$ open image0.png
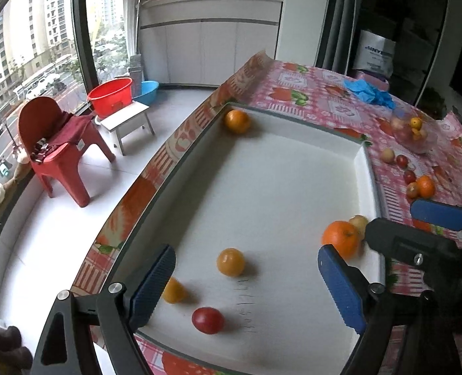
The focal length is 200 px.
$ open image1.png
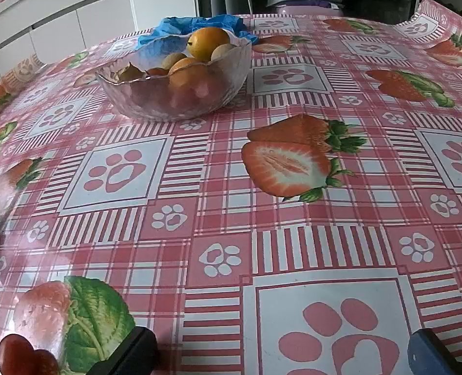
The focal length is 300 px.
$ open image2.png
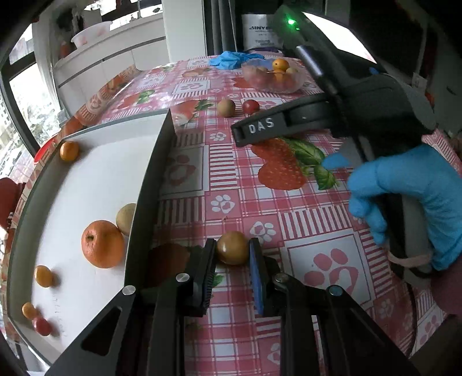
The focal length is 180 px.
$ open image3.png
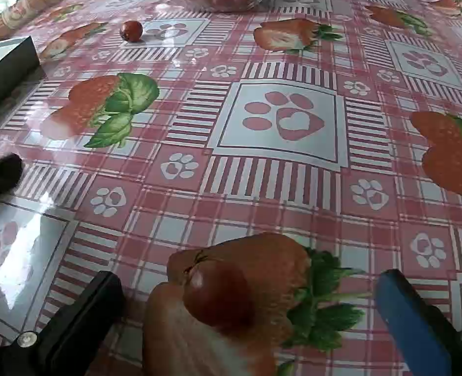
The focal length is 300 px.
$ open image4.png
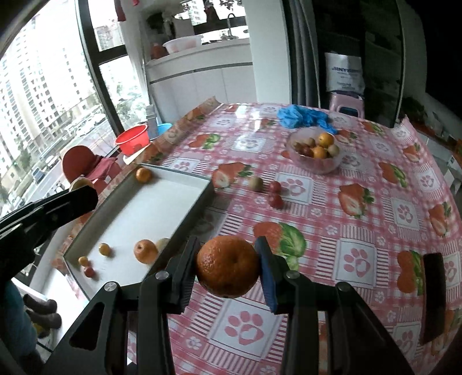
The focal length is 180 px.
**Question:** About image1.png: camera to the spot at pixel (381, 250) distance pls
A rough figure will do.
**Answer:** Maybe 13 centimetres.

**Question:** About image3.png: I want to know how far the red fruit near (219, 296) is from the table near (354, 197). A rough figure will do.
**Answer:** Estimated: 8 centimetres.

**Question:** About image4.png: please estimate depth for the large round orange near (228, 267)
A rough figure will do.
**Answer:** 9 centimetres, roughly.

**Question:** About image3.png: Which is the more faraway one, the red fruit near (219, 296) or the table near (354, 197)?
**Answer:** Looks like the table.

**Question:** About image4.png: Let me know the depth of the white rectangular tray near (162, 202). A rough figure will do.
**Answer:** Roughly 34 centimetres.

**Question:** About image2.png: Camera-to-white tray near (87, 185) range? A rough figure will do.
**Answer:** I'd say 16 centimetres.

